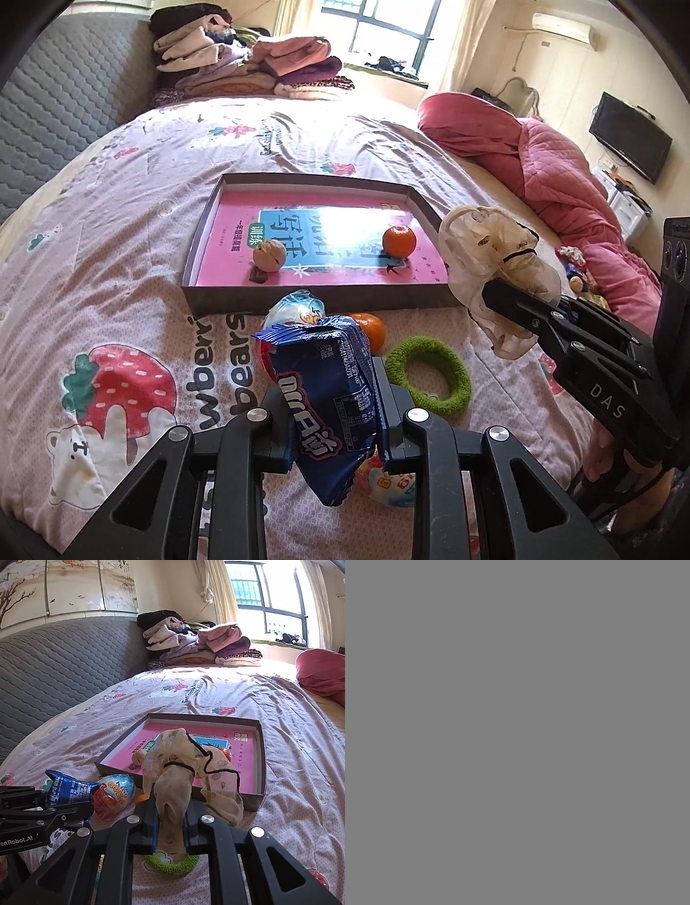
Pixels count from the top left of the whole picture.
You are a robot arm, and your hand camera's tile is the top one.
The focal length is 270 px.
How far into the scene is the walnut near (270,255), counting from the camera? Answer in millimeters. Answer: 243 mm
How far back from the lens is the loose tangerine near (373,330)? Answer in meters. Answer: 0.205 m
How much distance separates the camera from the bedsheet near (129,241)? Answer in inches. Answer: 9.6 in
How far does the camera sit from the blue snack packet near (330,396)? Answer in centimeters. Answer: 8.0 cm
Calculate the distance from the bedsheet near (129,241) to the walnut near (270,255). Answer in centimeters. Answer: 19.1 cm
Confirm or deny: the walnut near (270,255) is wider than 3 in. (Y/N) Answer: N
